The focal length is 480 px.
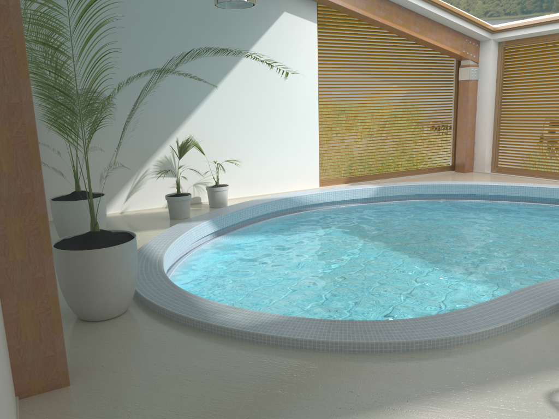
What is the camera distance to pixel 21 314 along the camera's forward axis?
2833 millimetres

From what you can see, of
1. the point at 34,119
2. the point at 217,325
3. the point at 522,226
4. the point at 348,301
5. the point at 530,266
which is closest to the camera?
the point at 34,119

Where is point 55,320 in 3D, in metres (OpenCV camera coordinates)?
(-1.36, 0.67, 2.93)

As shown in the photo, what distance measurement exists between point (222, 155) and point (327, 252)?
336 centimetres

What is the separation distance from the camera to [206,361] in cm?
327

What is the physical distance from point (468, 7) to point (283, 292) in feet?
46.5

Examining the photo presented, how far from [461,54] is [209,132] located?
6.22m

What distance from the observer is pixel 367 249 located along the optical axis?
664 cm

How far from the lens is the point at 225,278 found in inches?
222

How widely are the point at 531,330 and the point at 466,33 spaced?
9.07 metres

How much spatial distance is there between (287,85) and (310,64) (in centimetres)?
65

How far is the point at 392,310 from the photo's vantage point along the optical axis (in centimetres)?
463

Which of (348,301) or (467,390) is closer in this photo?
(467,390)

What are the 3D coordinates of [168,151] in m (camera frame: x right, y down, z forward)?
(-1.93, -1.01, 8.46)

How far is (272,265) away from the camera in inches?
238

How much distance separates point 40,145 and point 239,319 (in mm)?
5372

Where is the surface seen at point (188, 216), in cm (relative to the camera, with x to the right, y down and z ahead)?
(-146, 11, 772)

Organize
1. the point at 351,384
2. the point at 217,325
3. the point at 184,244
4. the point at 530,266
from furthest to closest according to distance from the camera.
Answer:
the point at 184,244 → the point at 530,266 → the point at 217,325 → the point at 351,384

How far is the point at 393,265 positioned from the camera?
19.4 ft

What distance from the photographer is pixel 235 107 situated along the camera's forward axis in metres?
8.92

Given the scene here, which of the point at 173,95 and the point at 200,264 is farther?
the point at 173,95

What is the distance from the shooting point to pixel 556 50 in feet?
33.6

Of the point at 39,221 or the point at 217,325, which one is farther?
the point at 217,325
